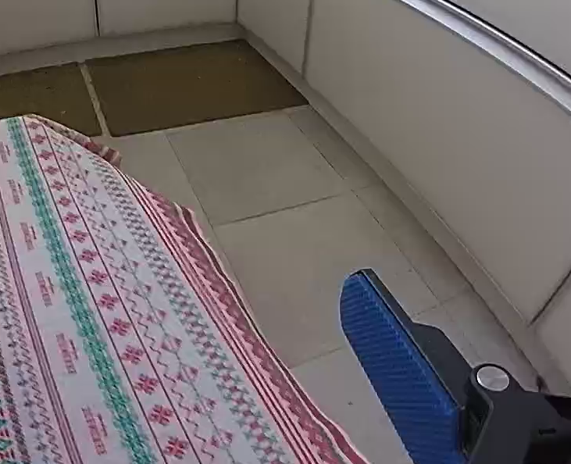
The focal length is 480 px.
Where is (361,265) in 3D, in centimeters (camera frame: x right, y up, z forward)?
(13.0, -5.9, 81.5)

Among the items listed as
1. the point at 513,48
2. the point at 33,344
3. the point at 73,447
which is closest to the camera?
the point at 73,447

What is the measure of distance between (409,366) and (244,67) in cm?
125.5

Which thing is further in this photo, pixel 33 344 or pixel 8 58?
pixel 8 58

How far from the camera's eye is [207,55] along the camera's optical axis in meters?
1.263

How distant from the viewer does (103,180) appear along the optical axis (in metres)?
0.494

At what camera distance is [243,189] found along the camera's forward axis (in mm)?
910

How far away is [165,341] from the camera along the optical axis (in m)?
0.370

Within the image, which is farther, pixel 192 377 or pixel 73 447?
pixel 192 377

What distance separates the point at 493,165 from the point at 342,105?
400mm

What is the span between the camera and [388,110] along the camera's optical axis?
0.838 meters

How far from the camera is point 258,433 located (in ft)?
1.080

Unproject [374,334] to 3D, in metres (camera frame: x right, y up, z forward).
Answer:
(0.021, -0.023, 0.106)

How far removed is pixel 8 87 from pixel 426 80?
1.005 meters

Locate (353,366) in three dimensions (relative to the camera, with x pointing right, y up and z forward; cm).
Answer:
(10.5, -19.5, 67.9)

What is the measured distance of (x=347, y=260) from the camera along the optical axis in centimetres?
82.0

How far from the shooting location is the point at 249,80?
120.3cm

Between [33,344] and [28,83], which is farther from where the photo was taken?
[28,83]

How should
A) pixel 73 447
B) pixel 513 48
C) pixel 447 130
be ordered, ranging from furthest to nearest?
pixel 447 130
pixel 513 48
pixel 73 447

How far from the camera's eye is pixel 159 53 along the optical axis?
1238 mm

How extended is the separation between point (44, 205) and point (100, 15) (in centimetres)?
86.4

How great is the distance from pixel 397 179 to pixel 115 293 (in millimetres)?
657

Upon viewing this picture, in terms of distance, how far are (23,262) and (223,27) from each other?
1.096 metres
